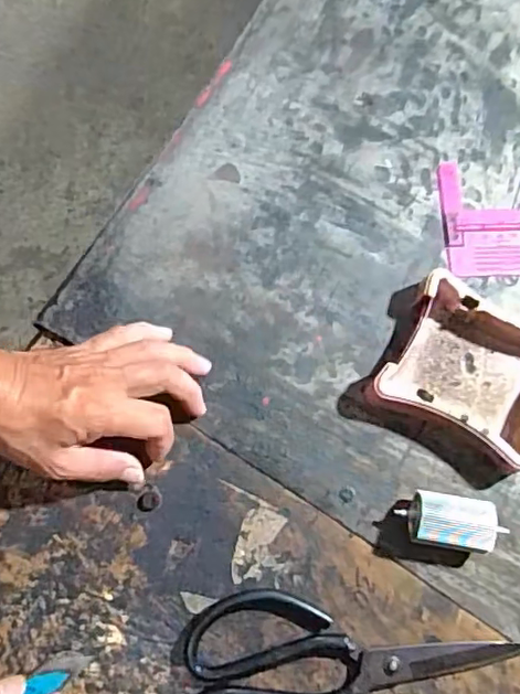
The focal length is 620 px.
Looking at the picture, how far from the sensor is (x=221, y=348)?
0.461 m

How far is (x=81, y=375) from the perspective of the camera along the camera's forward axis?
39.3cm

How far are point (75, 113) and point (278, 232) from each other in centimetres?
109.5

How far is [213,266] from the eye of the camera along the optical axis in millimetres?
476

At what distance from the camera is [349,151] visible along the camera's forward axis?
1.643 ft

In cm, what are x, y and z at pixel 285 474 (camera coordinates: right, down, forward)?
(1.8, 9.1, 43.9)

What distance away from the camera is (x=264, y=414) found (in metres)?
0.449

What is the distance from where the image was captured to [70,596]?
0.419 meters

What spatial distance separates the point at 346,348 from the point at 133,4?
1.331m

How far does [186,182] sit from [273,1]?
7.22 inches

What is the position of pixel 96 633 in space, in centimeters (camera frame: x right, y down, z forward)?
(-10.8, 19.0, 41.4)

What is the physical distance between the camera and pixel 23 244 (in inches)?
51.82

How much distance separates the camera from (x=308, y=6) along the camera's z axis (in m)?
0.536

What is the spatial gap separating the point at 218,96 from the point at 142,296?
6.99 inches

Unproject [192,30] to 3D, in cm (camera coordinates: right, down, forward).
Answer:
(-15.2, -72.0, 144.0)

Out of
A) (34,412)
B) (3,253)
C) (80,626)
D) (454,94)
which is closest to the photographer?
(34,412)

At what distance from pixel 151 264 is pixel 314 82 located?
20.5 cm

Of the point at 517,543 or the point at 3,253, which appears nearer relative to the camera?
the point at 517,543

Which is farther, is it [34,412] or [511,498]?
[511,498]

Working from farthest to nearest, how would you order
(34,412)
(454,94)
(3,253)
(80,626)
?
(3,253) → (454,94) → (80,626) → (34,412)

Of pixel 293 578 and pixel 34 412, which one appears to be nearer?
pixel 34 412

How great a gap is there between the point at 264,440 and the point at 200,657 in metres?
0.148

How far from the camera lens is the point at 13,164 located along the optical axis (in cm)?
136.2
